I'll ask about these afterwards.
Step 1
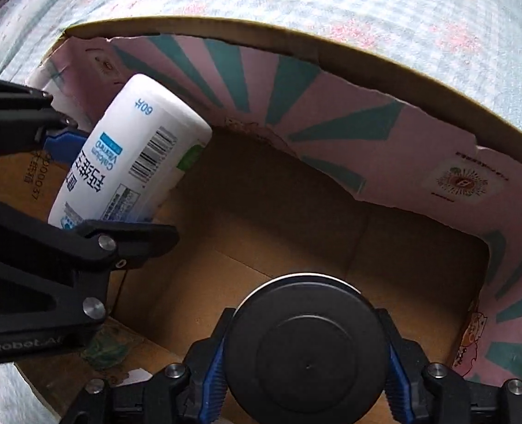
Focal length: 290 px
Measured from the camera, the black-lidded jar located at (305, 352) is 0.072 m away.
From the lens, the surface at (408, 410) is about 0.052 m away.
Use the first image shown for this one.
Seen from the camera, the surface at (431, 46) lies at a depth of 0.175 m.
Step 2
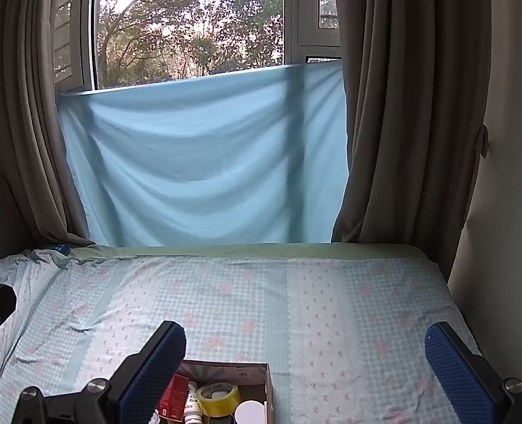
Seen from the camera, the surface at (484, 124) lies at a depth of 0.698 m.
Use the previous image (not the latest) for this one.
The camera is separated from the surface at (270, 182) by 0.172 m.
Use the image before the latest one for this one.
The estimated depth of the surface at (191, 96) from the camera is 0.152 m.
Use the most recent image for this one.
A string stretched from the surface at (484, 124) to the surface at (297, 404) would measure 1.012 m.
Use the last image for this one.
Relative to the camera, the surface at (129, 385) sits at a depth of 0.070 m.
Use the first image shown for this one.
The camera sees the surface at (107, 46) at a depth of 0.129 m.
